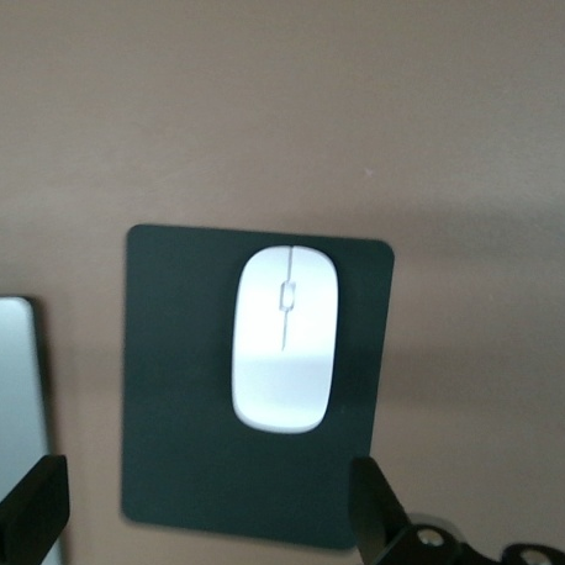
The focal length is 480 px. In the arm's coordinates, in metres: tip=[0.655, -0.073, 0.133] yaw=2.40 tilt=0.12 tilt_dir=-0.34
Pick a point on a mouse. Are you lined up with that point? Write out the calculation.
Mouse: pixel (288, 289)
Where the gripper would land: (243, 377)
Gap right in the image ≈ 0.027 m
Gap up in the image ≈ 0.053 m
Image right, in the arm's axes = (cos(yaw), sin(yaw)) = (cos(2.40), sin(2.40)) = (-0.737, 0.675)
Image up, in the arm's axes = (-sin(yaw), cos(yaw)) = (-0.675, -0.737)
Move = gap right × image right + gap up × image up = 0.027 × (-0.737, 0.675) + 0.053 × (-0.675, -0.737) = (-0.056, -0.021) m
New position = tip + move = (0.655, -0.073) + (-0.056, -0.021) = (0.599, -0.094) m
Length of the move = √((-0.056)² + (-0.021)²) = 0.060 m
Lined up (within 0.02 m)? 0.060 ≥ 0.02, so no
